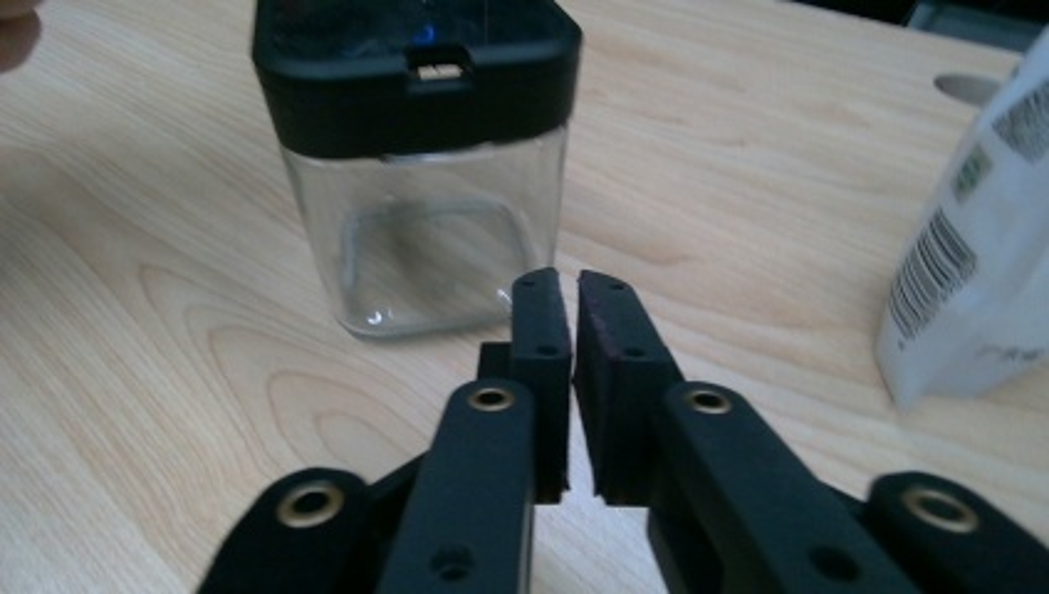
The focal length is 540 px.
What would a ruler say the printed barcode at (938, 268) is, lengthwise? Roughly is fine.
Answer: 1 inch
